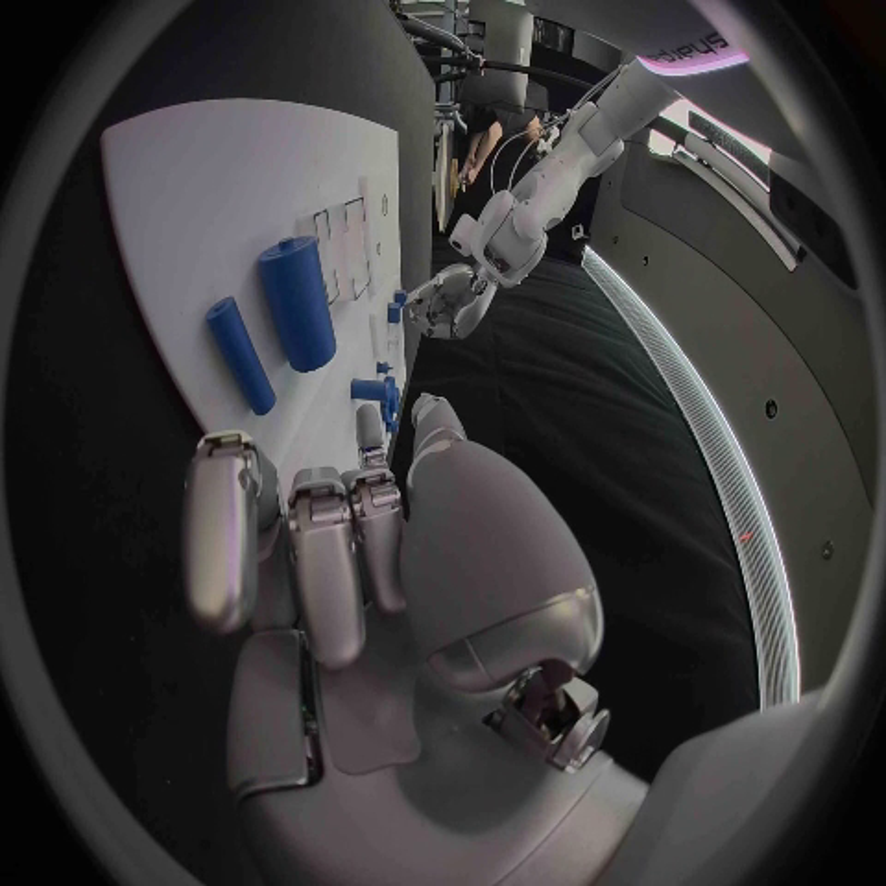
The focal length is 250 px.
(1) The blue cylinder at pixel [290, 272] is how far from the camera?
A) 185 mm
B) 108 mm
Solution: B) 108 mm
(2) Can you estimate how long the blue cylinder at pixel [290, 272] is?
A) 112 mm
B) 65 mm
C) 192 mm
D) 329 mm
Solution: B) 65 mm
